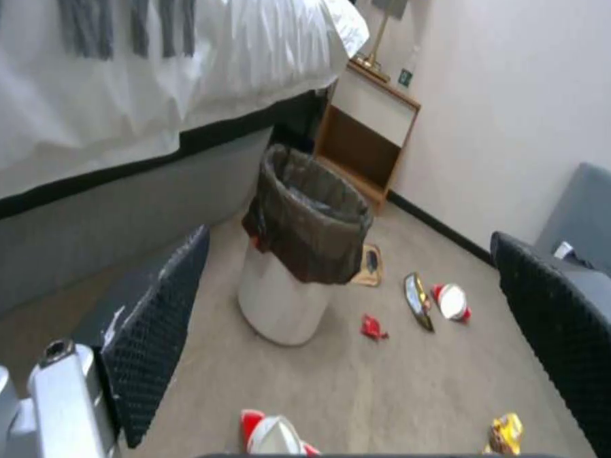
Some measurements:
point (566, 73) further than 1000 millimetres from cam Yes.
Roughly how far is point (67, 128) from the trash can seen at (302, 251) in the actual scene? 375 millimetres.
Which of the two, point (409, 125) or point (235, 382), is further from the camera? Point (409, 125).
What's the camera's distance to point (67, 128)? 362 millimetres.
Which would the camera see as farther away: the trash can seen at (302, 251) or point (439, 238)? Point (439, 238).
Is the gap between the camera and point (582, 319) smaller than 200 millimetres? Yes.
